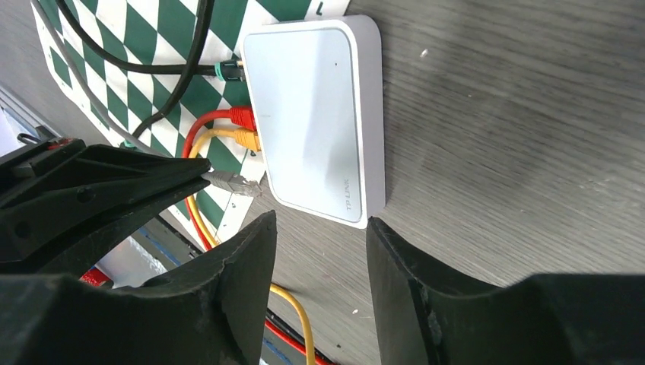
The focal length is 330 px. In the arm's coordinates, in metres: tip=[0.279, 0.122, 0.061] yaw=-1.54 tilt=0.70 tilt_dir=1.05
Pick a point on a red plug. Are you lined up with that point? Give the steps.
Red plug: at (243, 118)
Spot straight below the gripper: (350, 193)
Error right in the picture ~ -0.093 m
Error up in the picture ~ 0.017 m
Picture right, in the arm's axes = (cos(yaw), sin(yaw)) = (cos(-1.54), sin(-1.54)) = (0.031, -1.000)
Picture up, in the arm's axes = (-sin(yaw), cos(yaw)) = (1.000, 0.031)
Move = error right * picture right + error up * picture up = -0.093 * (0.031, -1.000) + 0.017 * (1.000, 0.031) = (0.014, 0.094) m
New position = tip + move = (0.279, 0.122) + (0.014, 0.094) = (0.293, 0.216) m
Distance to move = sqrt(0.014**2 + 0.094**2) = 0.095 m
Lined up (within 0.02 m)? 0.095 >= 0.02, so no
